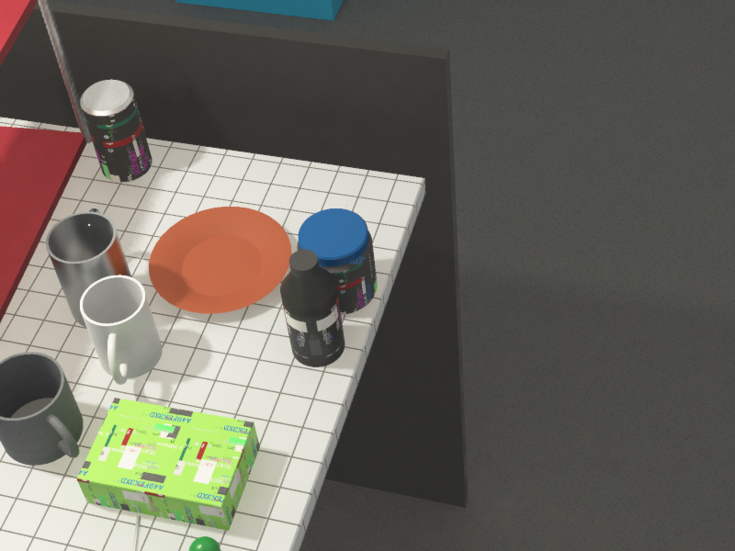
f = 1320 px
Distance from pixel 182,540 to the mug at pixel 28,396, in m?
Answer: 0.26 meters
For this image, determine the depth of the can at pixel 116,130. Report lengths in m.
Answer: 1.62 meters
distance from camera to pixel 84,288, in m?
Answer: 1.48 meters
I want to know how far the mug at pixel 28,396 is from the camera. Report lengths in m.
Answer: 1.46 meters
